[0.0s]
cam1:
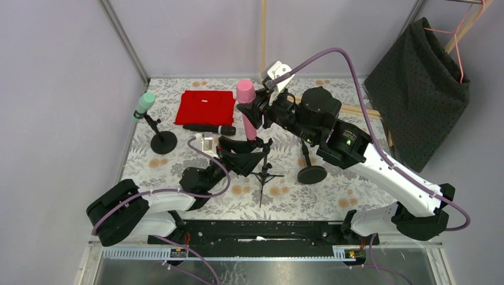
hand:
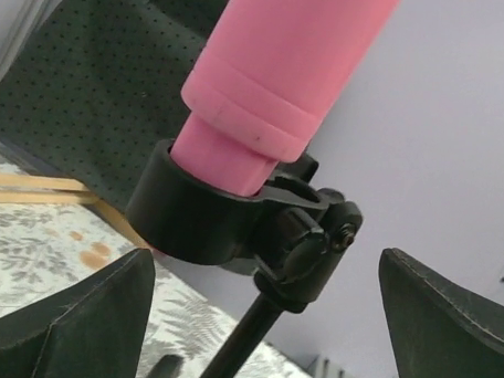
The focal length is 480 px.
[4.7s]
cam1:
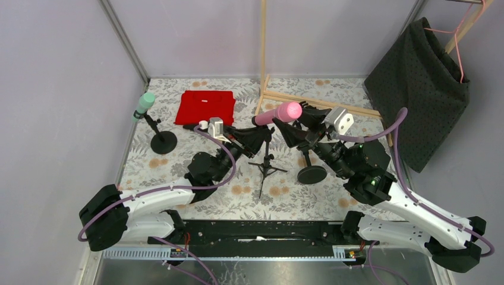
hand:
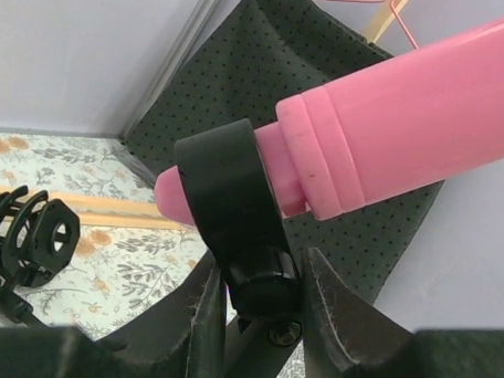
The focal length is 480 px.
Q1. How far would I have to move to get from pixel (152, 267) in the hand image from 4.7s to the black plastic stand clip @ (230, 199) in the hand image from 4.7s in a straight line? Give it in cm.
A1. 55.7 centimeters

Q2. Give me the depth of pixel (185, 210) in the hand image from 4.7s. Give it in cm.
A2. 12.4 centimeters

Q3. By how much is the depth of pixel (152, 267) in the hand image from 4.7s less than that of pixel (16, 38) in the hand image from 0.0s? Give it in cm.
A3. 16.5 centimeters

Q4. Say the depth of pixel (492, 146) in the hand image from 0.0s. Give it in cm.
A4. 69.1 centimeters

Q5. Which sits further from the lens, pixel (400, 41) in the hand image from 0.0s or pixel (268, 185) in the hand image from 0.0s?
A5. Pixel (400, 41) in the hand image from 0.0s

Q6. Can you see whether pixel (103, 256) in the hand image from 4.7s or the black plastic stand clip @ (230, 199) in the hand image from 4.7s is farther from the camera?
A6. Pixel (103, 256) in the hand image from 4.7s

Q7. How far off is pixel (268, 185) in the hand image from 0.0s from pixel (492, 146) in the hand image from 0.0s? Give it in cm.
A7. 66.2 centimeters

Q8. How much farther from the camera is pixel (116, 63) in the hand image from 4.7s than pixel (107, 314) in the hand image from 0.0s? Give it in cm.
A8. 70.6 centimeters

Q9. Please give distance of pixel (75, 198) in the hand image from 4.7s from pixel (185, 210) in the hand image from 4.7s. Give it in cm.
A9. 53.2 centimeters

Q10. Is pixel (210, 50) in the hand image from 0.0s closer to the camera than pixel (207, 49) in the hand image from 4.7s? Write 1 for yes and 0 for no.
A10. 1

